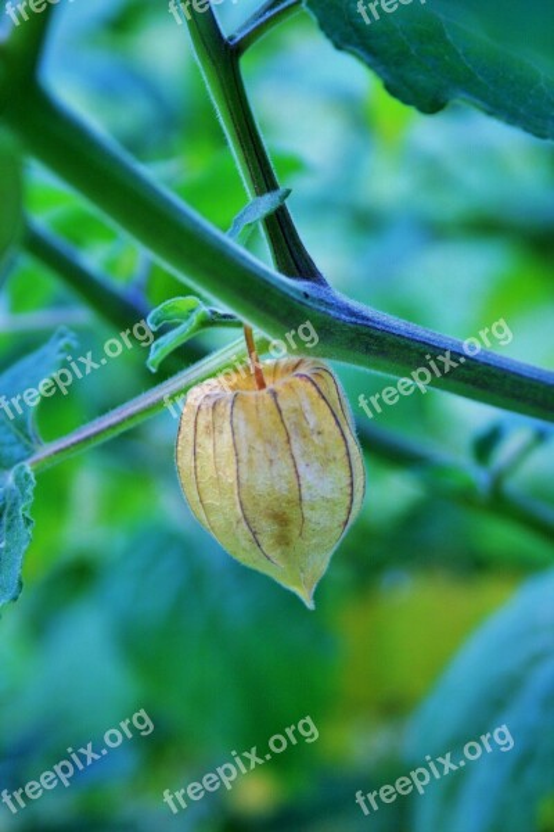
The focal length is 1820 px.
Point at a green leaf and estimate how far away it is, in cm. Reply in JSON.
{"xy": [186, 327], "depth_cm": 27.8}
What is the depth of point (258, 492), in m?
0.29
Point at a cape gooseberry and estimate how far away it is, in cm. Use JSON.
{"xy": [273, 468], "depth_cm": 29.5}
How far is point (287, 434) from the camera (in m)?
0.30
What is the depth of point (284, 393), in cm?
29.9
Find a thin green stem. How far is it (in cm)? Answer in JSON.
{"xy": [135, 408], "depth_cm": 29.7}
